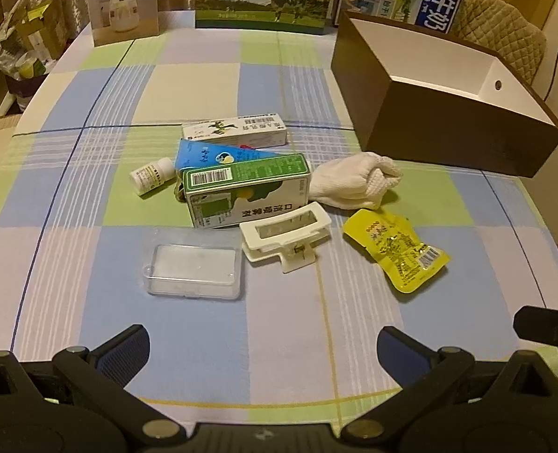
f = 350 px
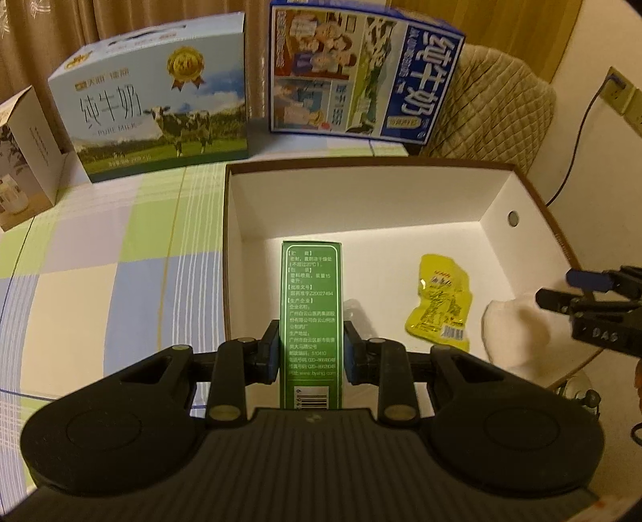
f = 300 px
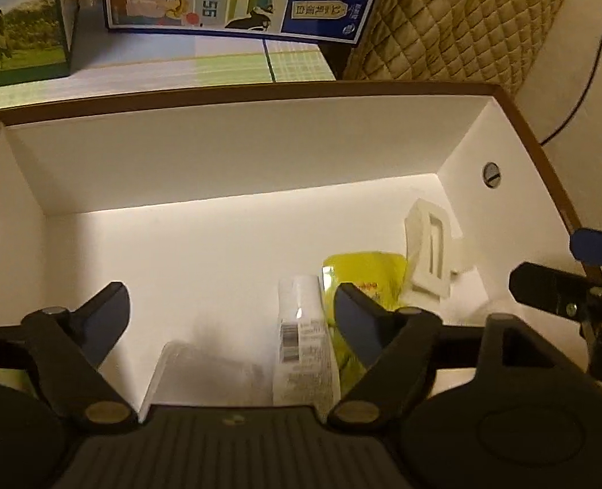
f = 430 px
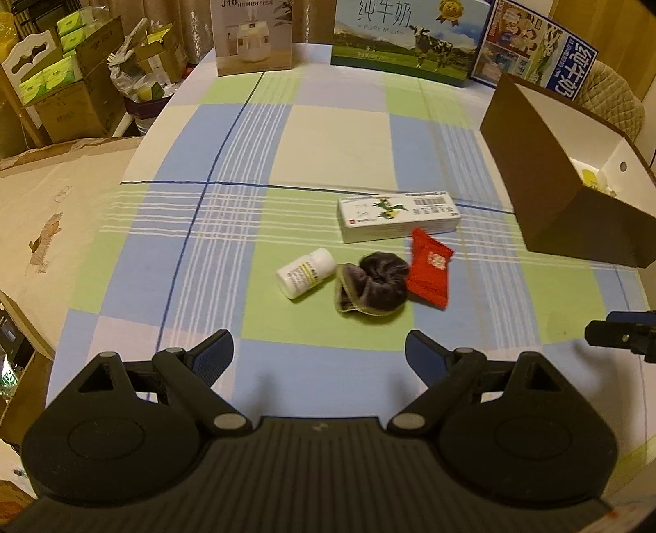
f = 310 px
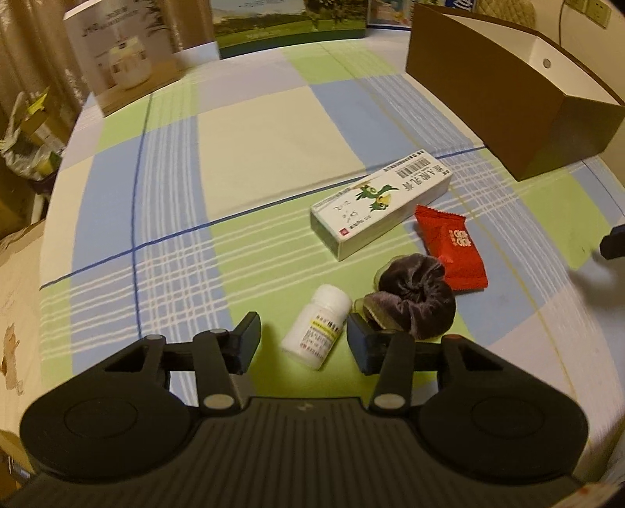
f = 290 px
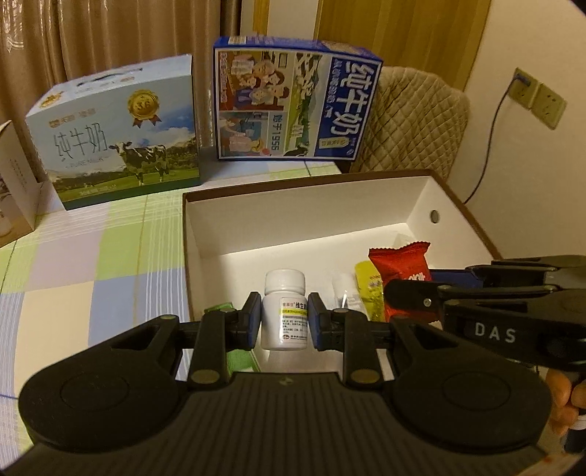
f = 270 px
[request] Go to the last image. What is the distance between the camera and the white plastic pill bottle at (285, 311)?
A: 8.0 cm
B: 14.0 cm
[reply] B
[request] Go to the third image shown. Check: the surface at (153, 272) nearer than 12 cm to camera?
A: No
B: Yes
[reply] A
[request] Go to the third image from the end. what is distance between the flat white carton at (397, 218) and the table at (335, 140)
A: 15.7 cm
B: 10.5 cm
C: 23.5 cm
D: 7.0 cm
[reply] A
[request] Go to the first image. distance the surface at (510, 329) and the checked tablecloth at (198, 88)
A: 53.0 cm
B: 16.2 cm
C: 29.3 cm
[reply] A
